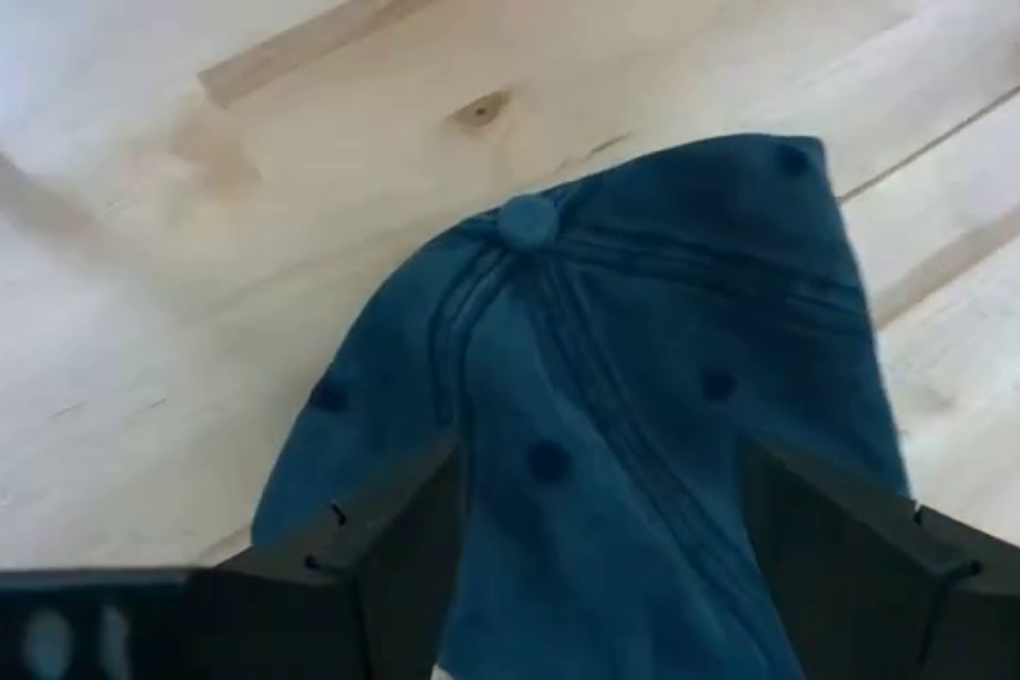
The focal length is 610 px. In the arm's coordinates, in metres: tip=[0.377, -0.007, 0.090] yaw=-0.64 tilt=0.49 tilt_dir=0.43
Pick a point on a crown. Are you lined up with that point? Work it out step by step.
Crown: at (582, 435)
Where the gripper would land: (534, 433)
Offset right in the image ≈ 0.013 m
Offset up in the image ≈ 0.000 m
Image right, in the arm's axes = (cos(yaw), sin(yaw)) = (cos(-0.64), sin(-0.64)) = (0.802, -0.597)
Image up, in the arm's axes = (-sin(yaw), cos(yaw)) = (0.597, 0.802)
Move = offset right × image right + offset up × image up = 0.013 × (0.802, -0.597) + 0.000 × (0.597, 0.802) = (0.010, -0.008) m
New position = tip + move = (0.377, -0.007) + (0.010, -0.008) = (0.387, -0.015) m
Distance to move = √(0.010² + (-0.008)²) = 0.013 m
Lined up (within 0.02 m)? 0.013 < 0.02, so yes
